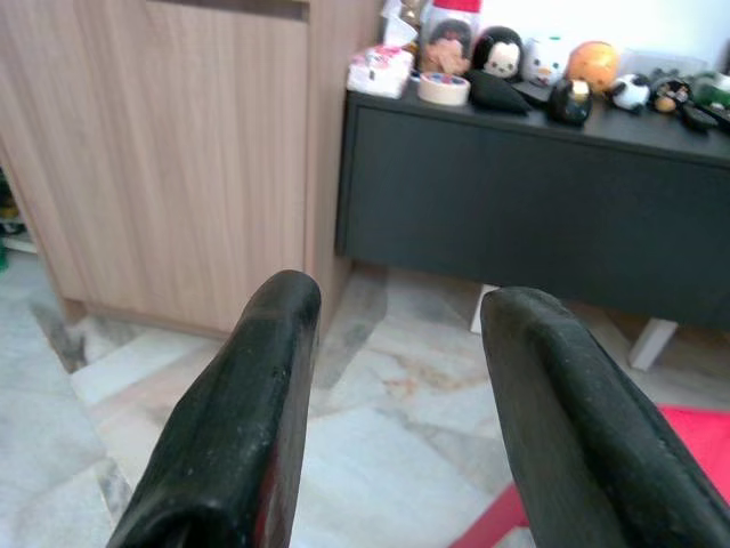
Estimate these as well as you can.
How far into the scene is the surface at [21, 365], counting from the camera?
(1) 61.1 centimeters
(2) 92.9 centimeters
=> 2
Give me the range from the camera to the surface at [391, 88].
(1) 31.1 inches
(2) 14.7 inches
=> 1
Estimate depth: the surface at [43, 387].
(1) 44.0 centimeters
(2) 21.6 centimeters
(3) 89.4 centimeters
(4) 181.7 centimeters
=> 3
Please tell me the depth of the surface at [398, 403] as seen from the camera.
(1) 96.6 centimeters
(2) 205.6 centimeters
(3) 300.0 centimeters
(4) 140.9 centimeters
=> 1
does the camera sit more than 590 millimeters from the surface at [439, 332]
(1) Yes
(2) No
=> 1
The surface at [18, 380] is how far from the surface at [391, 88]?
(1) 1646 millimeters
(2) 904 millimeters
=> 2
